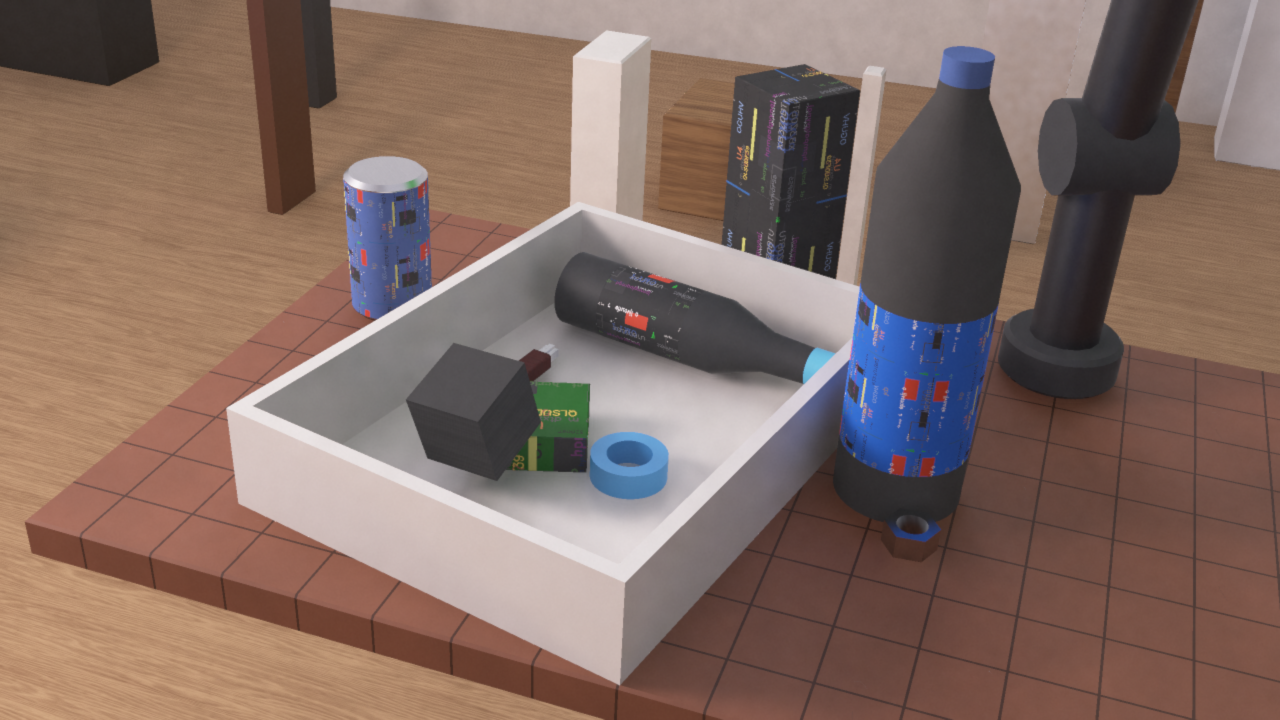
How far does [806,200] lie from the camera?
1.097 metres

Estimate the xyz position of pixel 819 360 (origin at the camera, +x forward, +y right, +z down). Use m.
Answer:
(1.027, 0.133, 0.000)

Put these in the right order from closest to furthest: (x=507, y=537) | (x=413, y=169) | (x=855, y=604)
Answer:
(x=507, y=537) → (x=855, y=604) → (x=413, y=169)

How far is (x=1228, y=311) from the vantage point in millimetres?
2894

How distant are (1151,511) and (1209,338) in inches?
78.68

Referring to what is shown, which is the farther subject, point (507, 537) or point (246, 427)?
point (246, 427)

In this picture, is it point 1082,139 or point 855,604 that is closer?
point 855,604

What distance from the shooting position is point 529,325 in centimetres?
114.0

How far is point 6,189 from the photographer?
314.6 centimetres

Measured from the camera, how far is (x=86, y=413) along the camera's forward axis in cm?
238.1

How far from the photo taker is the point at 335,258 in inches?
115.09

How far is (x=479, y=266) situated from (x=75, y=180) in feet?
8.080

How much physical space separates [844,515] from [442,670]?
29.0 cm

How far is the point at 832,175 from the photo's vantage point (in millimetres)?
1100

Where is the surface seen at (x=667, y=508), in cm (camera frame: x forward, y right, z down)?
(93.3, 1.8, 10.0)

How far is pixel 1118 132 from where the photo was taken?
98.4 cm

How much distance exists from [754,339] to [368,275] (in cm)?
31.6

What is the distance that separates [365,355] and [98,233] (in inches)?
88.16

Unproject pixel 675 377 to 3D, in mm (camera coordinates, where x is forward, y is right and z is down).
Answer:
(1079, 28, 14)

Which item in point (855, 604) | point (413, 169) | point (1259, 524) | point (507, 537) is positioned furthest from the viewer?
point (413, 169)

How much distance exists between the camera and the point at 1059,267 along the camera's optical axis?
1054 mm

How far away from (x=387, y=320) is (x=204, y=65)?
3.207 metres

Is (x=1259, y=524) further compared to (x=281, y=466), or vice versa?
(x=1259, y=524)
